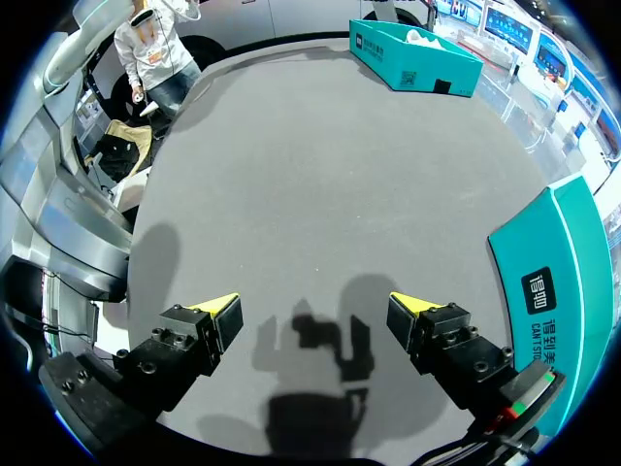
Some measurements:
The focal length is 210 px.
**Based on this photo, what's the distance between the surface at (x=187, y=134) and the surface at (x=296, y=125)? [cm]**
Around 28.4cm.

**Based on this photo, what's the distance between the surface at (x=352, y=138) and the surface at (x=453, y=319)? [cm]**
Around 33.2cm.

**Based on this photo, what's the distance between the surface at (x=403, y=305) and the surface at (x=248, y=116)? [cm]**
Around 45.5cm.

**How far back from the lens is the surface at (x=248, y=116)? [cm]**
Around 39.7cm.

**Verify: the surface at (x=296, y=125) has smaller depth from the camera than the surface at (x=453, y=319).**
Nope.

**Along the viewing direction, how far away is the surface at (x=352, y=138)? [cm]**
Around 33.5cm.

